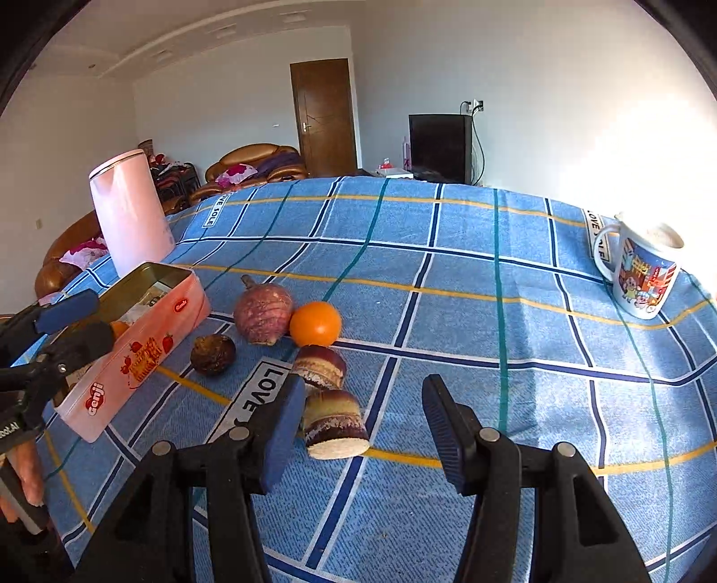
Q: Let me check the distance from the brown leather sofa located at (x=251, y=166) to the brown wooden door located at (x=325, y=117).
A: 147.4 cm
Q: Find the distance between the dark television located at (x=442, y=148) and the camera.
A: 145.3 cm
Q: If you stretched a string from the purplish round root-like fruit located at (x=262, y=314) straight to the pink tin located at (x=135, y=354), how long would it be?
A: 12.9 cm
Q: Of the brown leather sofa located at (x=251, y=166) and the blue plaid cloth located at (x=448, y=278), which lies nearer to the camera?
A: the blue plaid cloth
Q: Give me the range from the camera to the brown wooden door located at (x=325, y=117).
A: 347.6 cm
